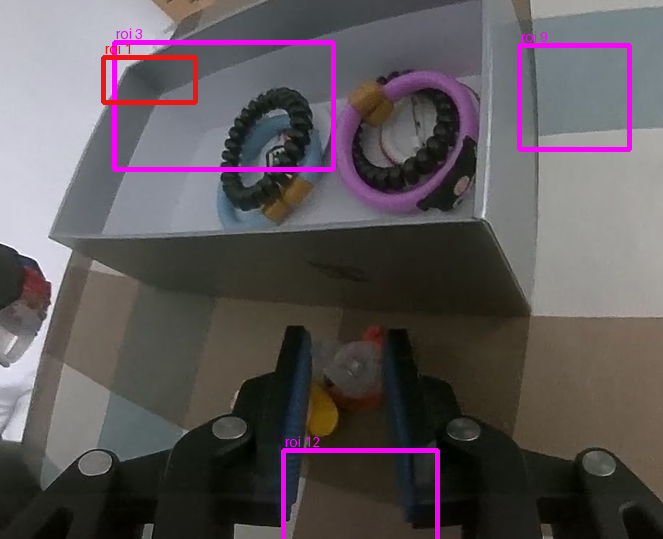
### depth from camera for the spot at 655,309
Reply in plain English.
Estimated at 9.9 cm.

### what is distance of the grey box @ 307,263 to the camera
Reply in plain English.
Approximately 11.2 cm.

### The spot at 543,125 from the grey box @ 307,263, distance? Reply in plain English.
Just about 9.5 cm.

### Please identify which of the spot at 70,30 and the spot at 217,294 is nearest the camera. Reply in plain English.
Should be the spot at 217,294.

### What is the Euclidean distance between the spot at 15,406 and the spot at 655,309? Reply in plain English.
Around 116.0 cm, point to point.

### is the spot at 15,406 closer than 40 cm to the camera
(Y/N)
N

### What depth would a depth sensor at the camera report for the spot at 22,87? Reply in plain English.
Somewhere near 77.5 cm.

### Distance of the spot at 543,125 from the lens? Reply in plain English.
Maybe 13.6 cm.

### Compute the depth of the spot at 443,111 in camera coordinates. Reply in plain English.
Roughly 14.5 cm from the viewpoint.

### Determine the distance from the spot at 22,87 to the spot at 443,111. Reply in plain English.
approx 103.5 cm

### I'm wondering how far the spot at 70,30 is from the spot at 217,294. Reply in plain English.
About 105.2 cm apart.

